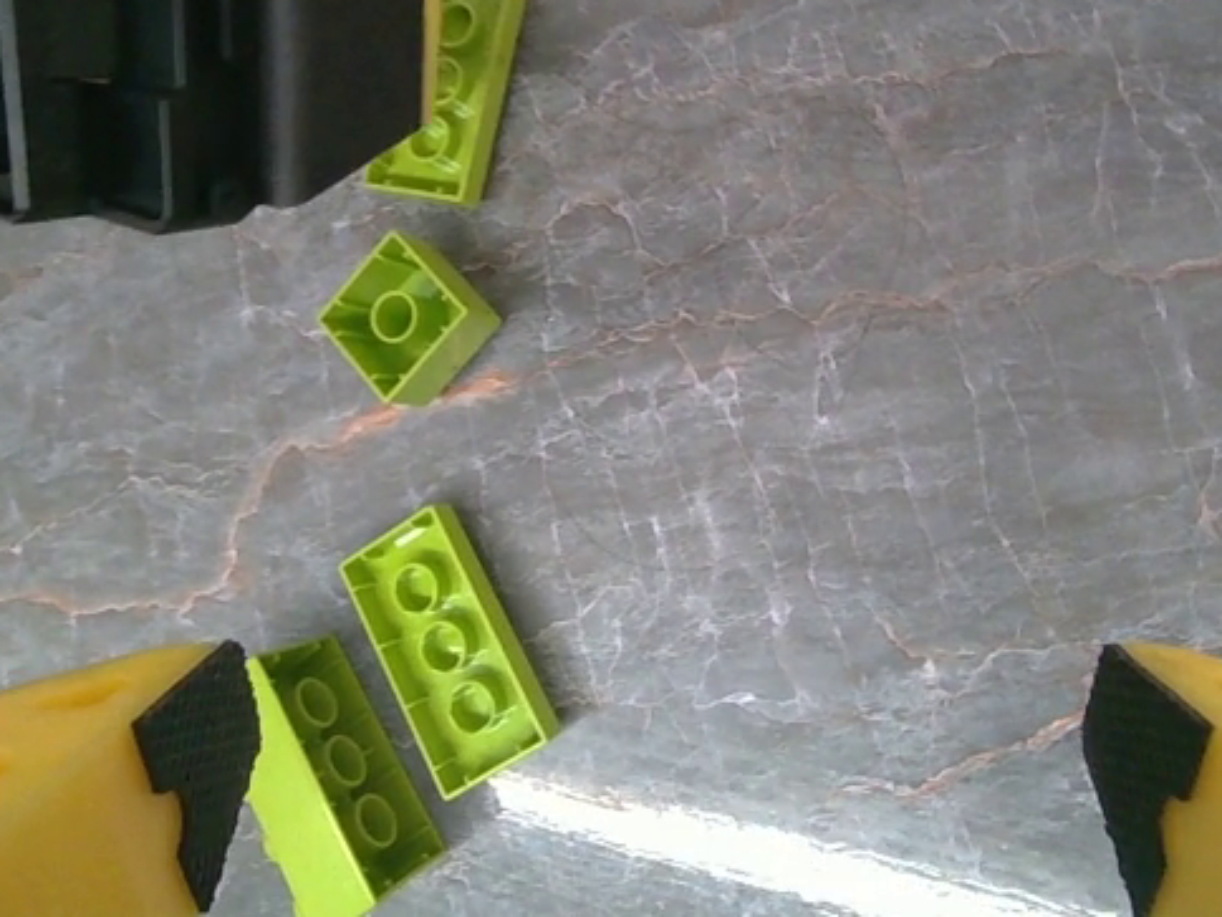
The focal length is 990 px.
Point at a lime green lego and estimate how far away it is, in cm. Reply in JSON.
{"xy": [448, 647], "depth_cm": 24.8}
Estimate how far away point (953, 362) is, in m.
0.225
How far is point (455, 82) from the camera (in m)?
0.263
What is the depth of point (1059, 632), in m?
0.211
